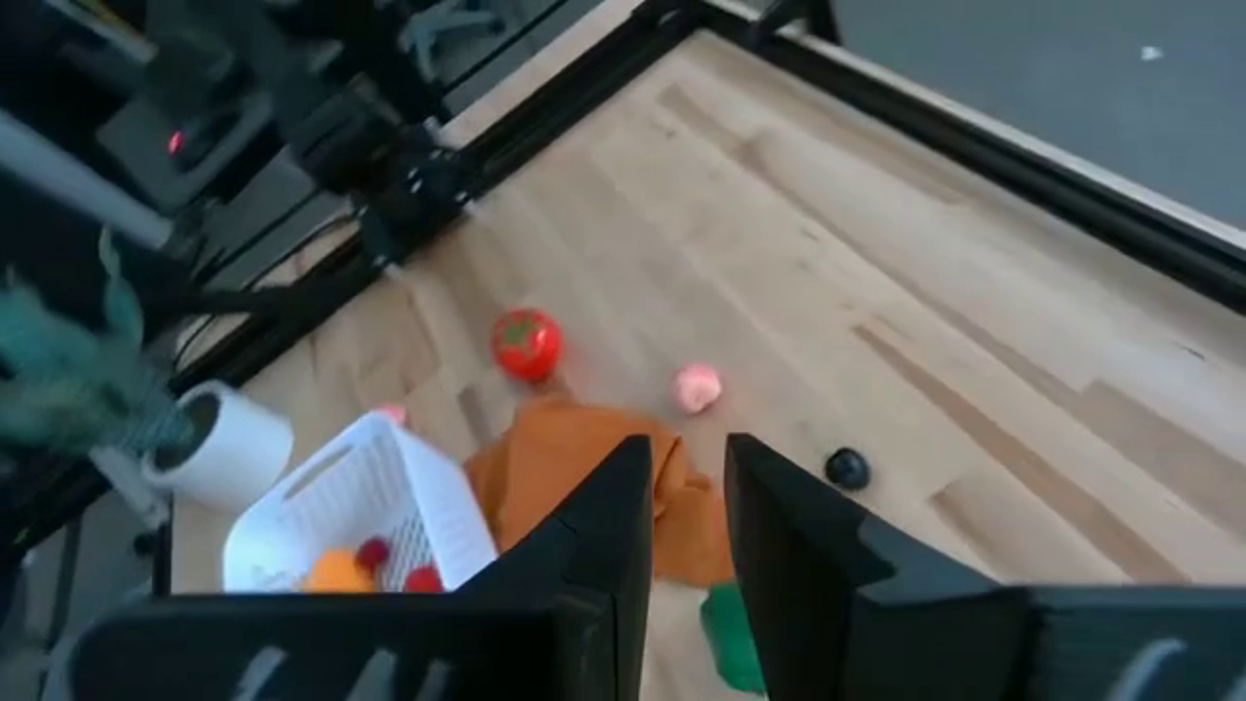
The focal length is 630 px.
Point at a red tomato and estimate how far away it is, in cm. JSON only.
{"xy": [526, 341], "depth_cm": 47.3}
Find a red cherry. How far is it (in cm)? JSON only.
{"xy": [374, 552], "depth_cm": 45.3}
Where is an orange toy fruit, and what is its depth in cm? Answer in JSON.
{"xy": [335, 577], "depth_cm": 42.5}
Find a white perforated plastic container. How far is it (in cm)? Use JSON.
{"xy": [378, 485], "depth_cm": 45.5}
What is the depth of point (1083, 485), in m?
0.31
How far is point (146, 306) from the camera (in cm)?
57.1
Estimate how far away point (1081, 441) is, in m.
0.33
